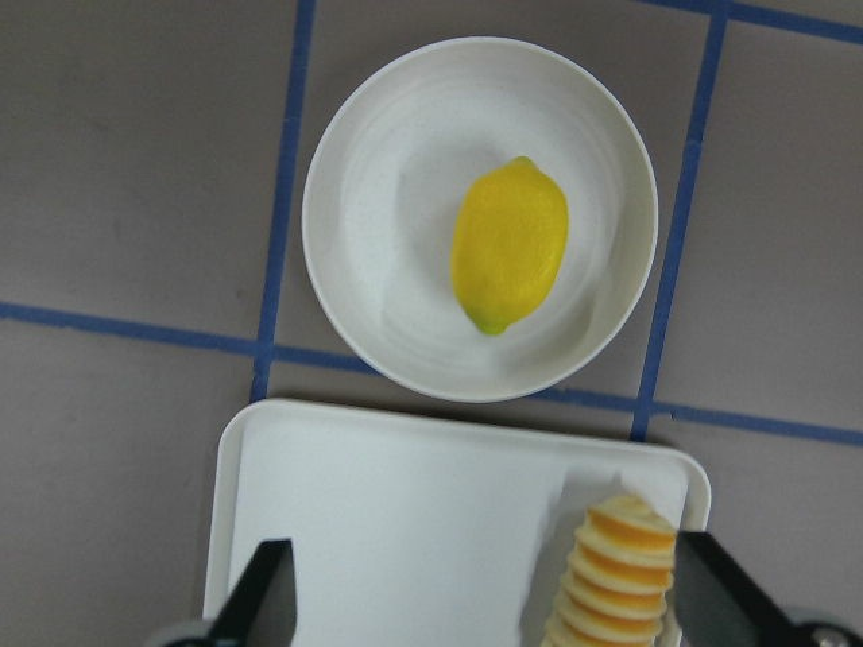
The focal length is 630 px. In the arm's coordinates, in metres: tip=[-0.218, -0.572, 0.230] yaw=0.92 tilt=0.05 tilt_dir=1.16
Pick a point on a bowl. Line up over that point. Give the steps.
Bowl: at (460, 107)
Going straight down, the gripper lands at: (440, 394)
Gap right in the picture ≈ 0.016 m
Gap up in the picture ≈ 0.163 m
Picture right, in the arm's axes = (cos(yaw), sin(yaw)) = (cos(0.92), sin(0.92)) = (0.606, 0.796)
Picture up, in the arm's axes = (-sin(yaw), cos(yaw)) = (-0.796, 0.606)
Move = gap right × picture right + gap up × picture up = 0.016 × (0.606, 0.796) + 0.163 × (-0.796, 0.606) = (-0.120, 0.112) m
New position = tip + move = (-0.218, -0.572) + (-0.120, 0.112) = (-0.338, -0.460) m
Length of the move = √((-0.120)² + 0.112²) = 0.164 m
Lined up before the move (within 0.02 m)? 0.164 ≥ 0.02, so no
